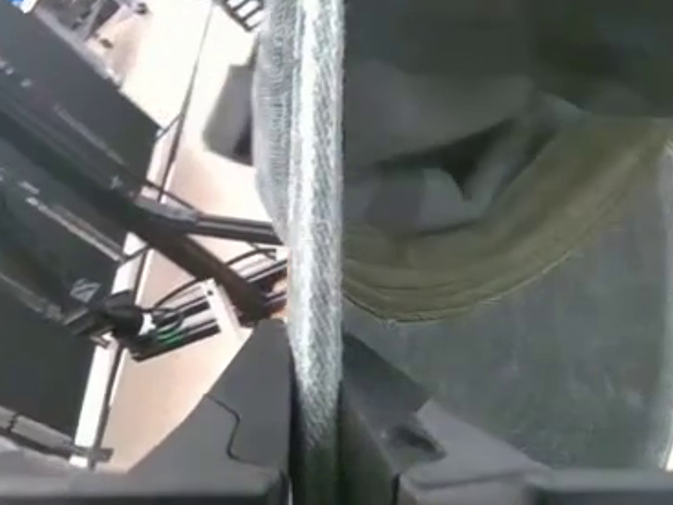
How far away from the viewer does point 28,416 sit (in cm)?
240.2

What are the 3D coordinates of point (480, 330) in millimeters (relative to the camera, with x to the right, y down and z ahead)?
(38, 21, 171)

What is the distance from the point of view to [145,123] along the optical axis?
3774mm

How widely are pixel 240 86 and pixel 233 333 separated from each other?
619 millimetres

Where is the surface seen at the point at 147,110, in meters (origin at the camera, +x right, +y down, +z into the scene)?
(-1.274, -0.955, 3.855)

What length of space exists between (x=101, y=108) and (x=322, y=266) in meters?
3.784

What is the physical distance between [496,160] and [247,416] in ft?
0.404

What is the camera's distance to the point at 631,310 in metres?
0.184

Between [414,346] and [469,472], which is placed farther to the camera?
[414,346]

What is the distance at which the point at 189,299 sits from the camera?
97.8cm

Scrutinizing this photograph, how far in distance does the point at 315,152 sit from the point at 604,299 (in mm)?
131

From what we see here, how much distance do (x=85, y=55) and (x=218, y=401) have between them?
4.053 m

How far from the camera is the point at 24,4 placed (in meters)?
3.279

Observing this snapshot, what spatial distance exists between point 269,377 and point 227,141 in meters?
0.164

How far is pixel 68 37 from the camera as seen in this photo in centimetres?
346.0

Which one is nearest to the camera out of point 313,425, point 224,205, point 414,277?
point 313,425

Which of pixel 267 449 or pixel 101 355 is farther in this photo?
pixel 101 355

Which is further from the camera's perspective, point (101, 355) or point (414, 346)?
point (101, 355)

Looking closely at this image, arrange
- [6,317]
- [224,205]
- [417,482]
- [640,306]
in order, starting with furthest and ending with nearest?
[224,205]
[6,317]
[640,306]
[417,482]

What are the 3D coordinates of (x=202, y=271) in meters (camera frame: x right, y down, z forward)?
(-0.182, 0.026, 0.784)

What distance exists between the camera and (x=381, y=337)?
0.160 metres

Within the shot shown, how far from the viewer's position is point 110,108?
11.588 feet

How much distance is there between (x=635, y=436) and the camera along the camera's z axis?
187 mm
